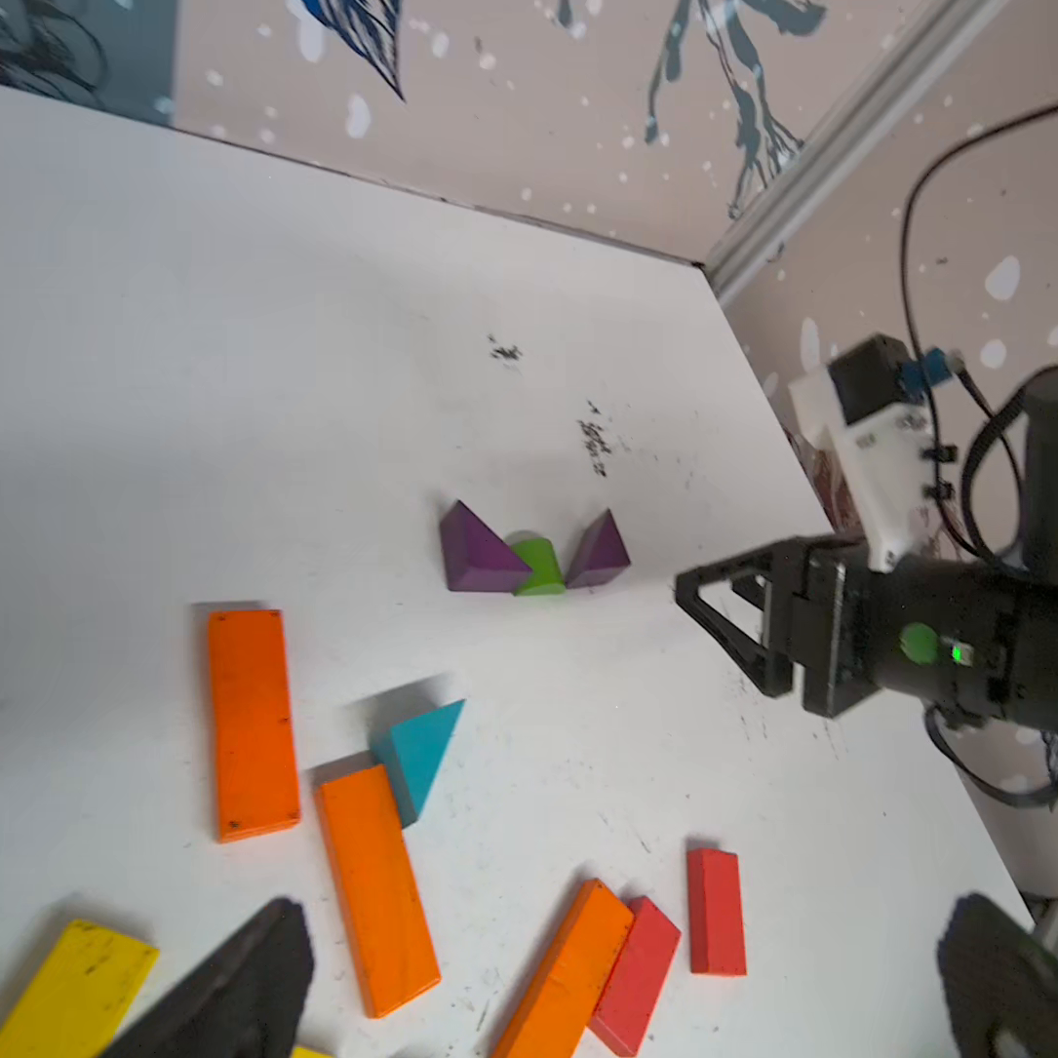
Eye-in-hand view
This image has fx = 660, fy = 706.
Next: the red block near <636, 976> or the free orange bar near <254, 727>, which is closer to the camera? free orange bar
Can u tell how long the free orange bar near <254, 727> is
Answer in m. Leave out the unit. 0.090
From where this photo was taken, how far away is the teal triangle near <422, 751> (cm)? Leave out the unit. 29.8
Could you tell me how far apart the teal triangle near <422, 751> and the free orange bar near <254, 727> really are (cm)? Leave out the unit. 7.0
